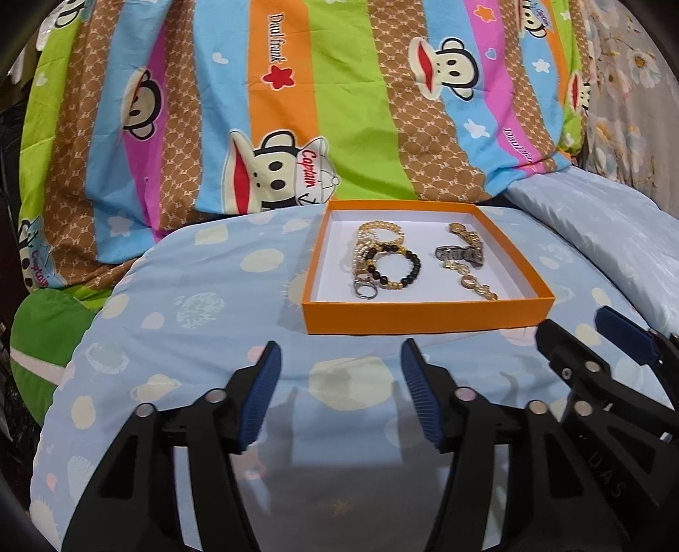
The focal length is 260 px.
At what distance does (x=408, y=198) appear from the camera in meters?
0.436

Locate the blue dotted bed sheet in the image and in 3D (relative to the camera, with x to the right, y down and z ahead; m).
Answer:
[204, 297], at (-0.134, 0.021, 0.234)

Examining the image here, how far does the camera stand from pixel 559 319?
0.582 feet

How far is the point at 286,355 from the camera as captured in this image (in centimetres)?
17.7

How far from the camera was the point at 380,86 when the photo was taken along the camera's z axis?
42.6 cm

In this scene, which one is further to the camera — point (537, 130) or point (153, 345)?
point (537, 130)

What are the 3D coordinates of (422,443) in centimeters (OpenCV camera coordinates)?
(4.7, 9.4, 12.0)

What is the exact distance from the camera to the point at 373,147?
44.1cm

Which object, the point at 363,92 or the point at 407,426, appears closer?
the point at 407,426

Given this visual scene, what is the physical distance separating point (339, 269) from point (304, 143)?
0.301 m

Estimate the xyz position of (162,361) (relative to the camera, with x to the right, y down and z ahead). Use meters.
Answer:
(-0.145, 0.070, 0.170)

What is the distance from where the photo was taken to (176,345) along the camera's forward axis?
0.602 feet

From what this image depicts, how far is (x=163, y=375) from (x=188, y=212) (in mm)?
366

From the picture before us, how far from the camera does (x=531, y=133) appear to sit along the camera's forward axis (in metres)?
0.481

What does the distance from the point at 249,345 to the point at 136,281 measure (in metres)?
0.208

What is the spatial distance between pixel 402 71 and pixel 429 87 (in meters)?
0.072

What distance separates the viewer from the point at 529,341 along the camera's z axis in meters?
0.165
